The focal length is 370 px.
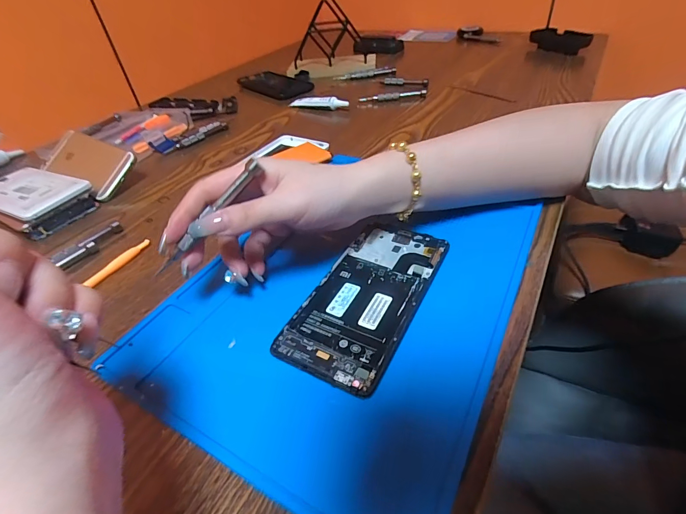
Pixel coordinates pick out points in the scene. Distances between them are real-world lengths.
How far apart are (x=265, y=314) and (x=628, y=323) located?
48.7cm

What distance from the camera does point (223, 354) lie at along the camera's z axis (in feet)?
0.79

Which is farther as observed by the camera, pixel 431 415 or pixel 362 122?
pixel 362 122

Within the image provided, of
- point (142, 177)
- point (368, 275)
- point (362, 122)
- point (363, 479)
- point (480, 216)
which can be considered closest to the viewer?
point (363, 479)

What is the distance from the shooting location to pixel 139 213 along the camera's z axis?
0.39 meters

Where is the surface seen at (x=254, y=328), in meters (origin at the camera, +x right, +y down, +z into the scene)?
(-0.062, 0.050, 0.256)

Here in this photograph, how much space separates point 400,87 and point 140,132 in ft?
1.37

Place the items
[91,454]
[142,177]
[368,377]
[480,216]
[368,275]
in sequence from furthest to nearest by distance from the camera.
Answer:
1. [142,177]
2. [480,216]
3. [368,275]
4. [368,377]
5. [91,454]

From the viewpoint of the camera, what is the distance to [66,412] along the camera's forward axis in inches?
4.04

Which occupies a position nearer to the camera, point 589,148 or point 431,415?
point 431,415

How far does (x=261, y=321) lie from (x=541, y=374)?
1.499 feet

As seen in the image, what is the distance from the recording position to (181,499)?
0.18 m

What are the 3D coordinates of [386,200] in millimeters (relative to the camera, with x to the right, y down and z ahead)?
(32, -42, 273)

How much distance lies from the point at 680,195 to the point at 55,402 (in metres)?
0.35

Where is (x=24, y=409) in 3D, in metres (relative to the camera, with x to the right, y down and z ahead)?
(-0.081, 0.039, 0.093)

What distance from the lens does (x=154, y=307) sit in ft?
0.92

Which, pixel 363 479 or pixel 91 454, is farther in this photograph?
pixel 363 479

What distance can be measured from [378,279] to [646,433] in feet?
1.54

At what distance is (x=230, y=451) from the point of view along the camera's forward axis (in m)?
0.19

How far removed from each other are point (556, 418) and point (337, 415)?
0.45 m

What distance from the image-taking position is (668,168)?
0.820ft

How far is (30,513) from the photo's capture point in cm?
8.8

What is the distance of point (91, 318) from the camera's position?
5.40 inches
